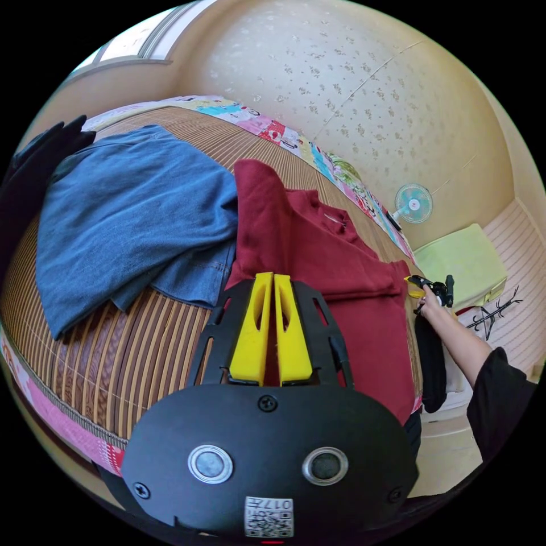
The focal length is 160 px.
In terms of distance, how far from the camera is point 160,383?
0.085 metres

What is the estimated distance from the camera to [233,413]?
4.2 cm

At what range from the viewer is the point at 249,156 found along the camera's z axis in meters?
0.328

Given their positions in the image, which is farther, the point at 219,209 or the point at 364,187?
the point at 364,187

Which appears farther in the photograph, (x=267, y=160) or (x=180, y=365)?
(x=267, y=160)

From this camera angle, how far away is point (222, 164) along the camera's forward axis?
9.92 inches

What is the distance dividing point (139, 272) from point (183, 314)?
50 millimetres

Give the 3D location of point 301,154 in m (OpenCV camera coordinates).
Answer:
(0.121, -0.560, 0.593)

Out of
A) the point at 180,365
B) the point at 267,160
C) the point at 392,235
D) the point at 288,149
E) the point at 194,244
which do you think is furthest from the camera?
the point at 392,235

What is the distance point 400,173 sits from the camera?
977 mm

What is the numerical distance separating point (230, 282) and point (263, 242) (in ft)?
0.169

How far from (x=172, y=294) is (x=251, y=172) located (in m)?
0.149

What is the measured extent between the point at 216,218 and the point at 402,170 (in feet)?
5.529

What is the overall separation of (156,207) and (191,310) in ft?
0.366

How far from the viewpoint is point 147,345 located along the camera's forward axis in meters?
0.093

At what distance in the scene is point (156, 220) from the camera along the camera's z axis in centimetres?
12.3

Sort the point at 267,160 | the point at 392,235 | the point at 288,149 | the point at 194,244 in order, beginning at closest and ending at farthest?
the point at 194,244 < the point at 267,160 < the point at 288,149 < the point at 392,235

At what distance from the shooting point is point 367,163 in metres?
1.000

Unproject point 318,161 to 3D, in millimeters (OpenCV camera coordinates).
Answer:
(234, -620, 705)

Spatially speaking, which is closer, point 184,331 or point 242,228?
point 184,331

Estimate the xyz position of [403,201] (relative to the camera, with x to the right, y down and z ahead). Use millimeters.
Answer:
(1100, -657, 1016)

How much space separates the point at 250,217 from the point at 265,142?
0.514 metres

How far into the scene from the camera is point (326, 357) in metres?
0.067
